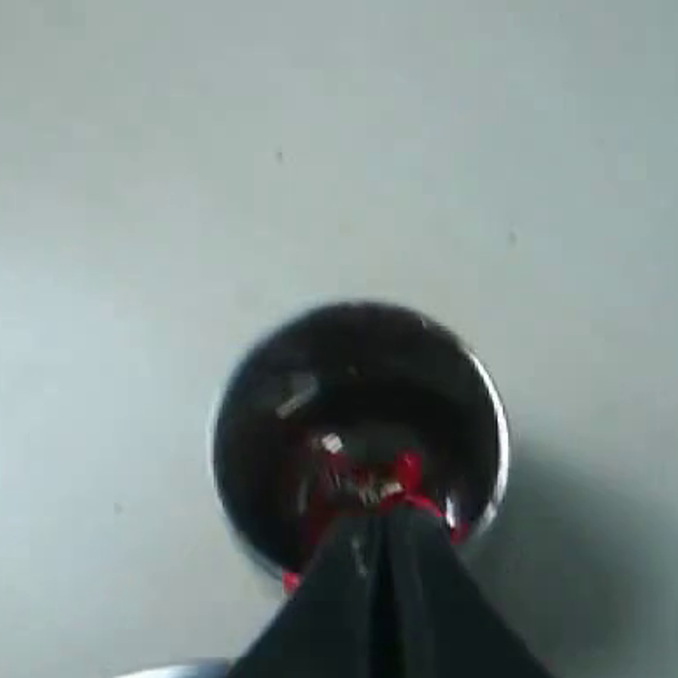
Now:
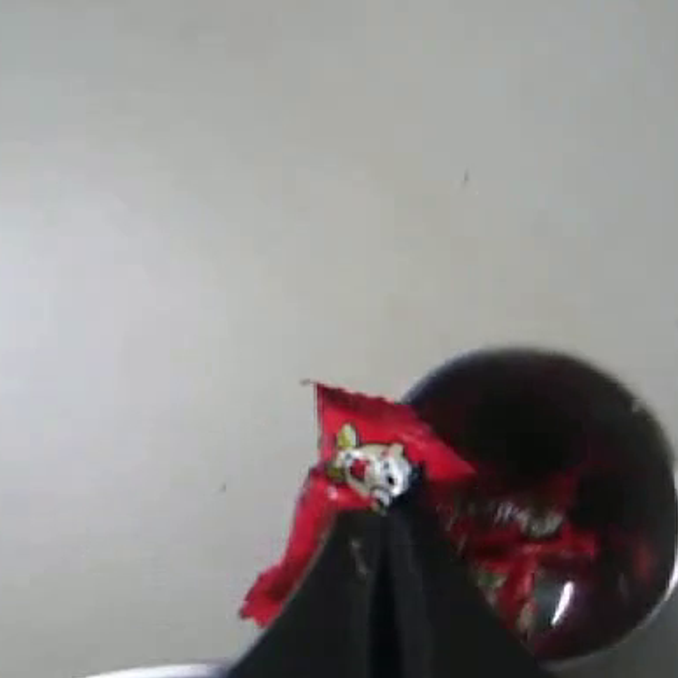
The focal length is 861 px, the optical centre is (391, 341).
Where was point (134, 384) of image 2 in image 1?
[6, 430]
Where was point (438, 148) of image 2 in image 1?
[252, 131]
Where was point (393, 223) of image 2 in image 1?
[223, 214]
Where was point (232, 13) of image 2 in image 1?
[21, 46]
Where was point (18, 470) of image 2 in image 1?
out of view
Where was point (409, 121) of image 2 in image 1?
[218, 112]
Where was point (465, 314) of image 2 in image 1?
[309, 284]
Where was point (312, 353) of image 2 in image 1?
[172, 357]
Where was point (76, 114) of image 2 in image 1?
out of view
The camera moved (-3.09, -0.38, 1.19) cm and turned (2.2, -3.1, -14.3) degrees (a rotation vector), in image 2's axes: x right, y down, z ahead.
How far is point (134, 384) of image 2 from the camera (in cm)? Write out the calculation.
In image 1: (6, 430)
Lens distortion: small
Corrected for the turn = (6, 430) rotated by (-2.2, 3.1, 14.3) degrees = (46, 370)
Parallax in x = 46 − 134 = -88 px
Pixels from centre = 46 − 391 = -345 px
Depth = (focal length × move right − pixels from centre × move ahead) / parallax = (861 × (-3.09) − (-345) × 1.19) / (-88) = (-2660.49 − (-410.55)) / (-88) = -2249.94 / (-88) = 25.6 cm
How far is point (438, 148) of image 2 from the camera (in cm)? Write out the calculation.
In image 1: (252, 131)
Lens distortion: small
Corrected for the turn = (252, 131) rotated by (-2.2, 3.1, 14.3) degrees = (351, 145)
Parallax in x = 351 − 438 = -87 px
Pixels from centre = 351 − 391 = -40 px
Depth = (focal length × move right − pixels from centre × move ahead) / parallax = (861 × (-3.09) − (-40) × 1.19) / (-87) = (-2660.49 − (-47.6)) / (-87) = -2612.89 / (-87) = 30.0 cm
